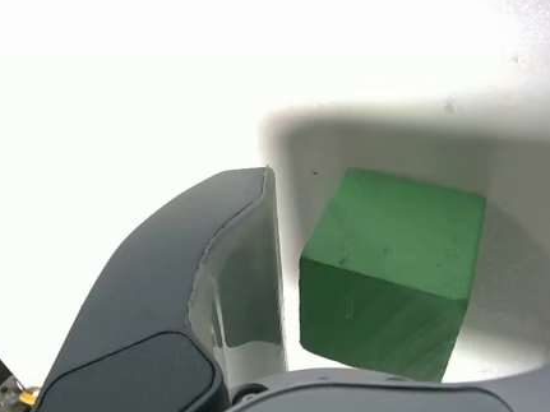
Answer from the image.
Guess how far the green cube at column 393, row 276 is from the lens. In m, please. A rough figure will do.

roughly 0.12 meters

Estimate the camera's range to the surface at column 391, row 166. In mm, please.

roughly 143 millimeters

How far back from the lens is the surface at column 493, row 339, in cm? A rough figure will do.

roughly 17 centimeters

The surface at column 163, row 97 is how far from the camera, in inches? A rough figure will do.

roughly 6 inches

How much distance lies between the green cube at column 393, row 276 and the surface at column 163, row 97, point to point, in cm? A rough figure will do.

roughly 9 centimeters

